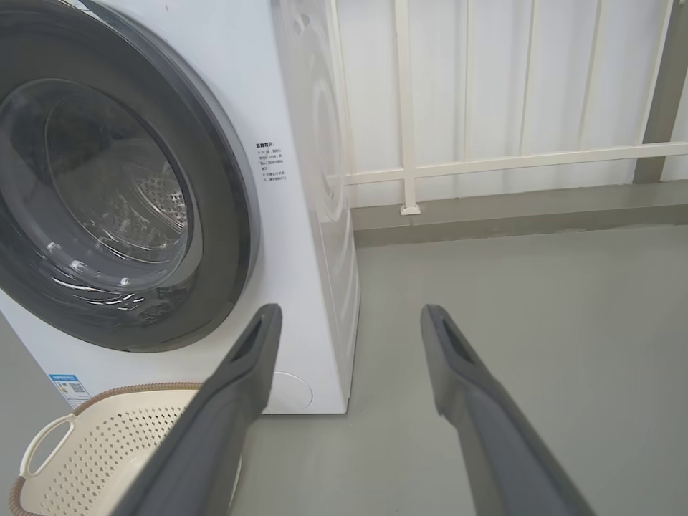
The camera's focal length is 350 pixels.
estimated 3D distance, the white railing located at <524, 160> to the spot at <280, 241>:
102.2 cm.
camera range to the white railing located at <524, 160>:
116.5 cm.
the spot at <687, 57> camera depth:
97.7 cm.
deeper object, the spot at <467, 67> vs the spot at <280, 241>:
The spot at <467, 67>.
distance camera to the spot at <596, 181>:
123.4 cm.
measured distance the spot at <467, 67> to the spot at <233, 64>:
91.4 cm.
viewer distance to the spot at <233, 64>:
36.7 cm.
